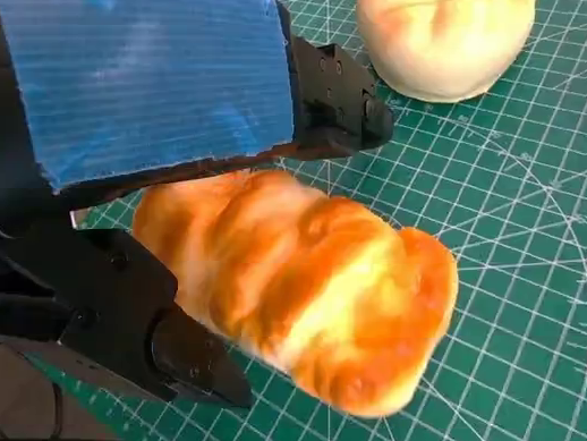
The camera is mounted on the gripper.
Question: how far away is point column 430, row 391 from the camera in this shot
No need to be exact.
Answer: 6 in

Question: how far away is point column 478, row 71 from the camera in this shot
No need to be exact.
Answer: 7 in

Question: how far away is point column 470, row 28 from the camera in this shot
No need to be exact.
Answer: 7 in

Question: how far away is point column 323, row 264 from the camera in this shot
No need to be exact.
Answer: 5 in

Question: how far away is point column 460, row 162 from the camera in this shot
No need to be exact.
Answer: 7 in

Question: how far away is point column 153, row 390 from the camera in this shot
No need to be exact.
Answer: 3 in

